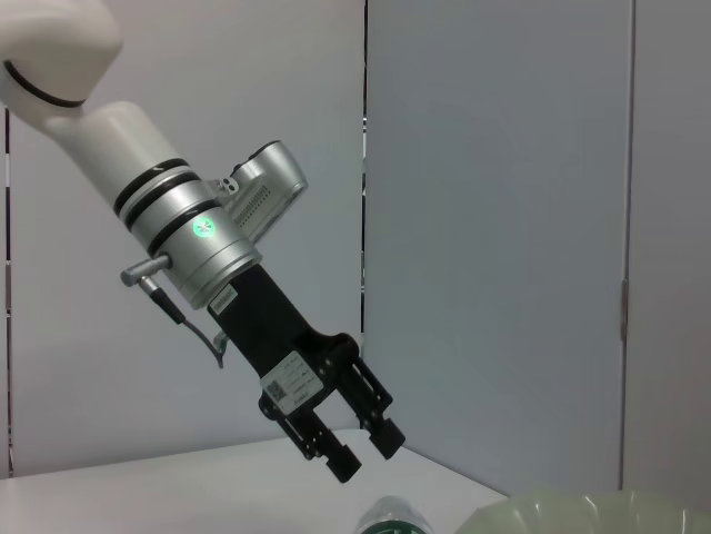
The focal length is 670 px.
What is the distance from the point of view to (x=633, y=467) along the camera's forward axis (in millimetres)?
518

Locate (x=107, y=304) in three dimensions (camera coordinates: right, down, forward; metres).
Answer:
(-0.273, 0.038, 0.723)

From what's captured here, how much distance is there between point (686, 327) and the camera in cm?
47.9

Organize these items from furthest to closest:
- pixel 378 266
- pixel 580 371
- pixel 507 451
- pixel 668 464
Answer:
pixel 378 266, pixel 507 451, pixel 580 371, pixel 668 464

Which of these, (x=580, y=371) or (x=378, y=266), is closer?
(x=580, y=371)

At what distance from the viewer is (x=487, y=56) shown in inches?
25.59

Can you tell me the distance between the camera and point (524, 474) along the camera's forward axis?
61.9cm

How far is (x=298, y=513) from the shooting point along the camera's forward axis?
59.3cm

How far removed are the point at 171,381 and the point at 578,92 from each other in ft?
1.699

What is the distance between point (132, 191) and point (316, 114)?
0.481 m

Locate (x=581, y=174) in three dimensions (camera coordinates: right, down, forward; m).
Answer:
(0.179, -0.077, 0.554)

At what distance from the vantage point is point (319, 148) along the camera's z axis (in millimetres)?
826

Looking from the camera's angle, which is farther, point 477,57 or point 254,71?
point 254,71

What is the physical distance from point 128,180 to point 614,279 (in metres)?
0.366

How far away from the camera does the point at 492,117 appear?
645 mm

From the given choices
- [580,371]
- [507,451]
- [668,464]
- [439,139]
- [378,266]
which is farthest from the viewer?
[378,266]

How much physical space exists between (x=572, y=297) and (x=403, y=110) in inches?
12.69

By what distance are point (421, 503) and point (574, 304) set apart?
228 mm

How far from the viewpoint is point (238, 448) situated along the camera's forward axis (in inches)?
30.32

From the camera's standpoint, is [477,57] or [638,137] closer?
[638,137]

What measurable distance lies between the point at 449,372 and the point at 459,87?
0.295 meters

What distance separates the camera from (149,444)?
75.2 cm

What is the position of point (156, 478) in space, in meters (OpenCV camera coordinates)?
(-0.205, 0.209, 0.674)
